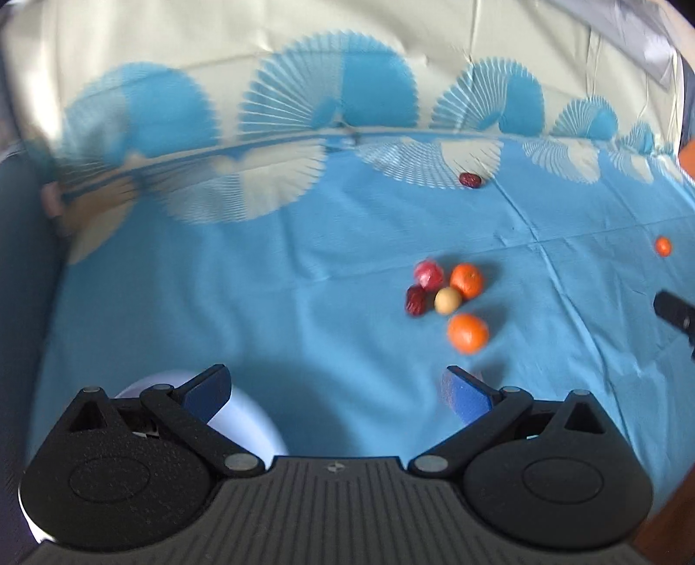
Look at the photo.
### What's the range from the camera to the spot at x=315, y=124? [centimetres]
The camera sees the spot at x=315, y=124 at a depth of 43.1 cm.

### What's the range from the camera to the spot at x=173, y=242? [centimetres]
The camera sees the spot at x=173, y=242 at a depth of 37.2 cm.

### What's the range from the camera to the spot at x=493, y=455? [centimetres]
The camera sees the spot at x=493, y=455 at a depth of 5.9 cm.

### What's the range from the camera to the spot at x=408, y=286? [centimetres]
The camera sees the spot at x=408, y=286 at a depth of 33.6 cm.

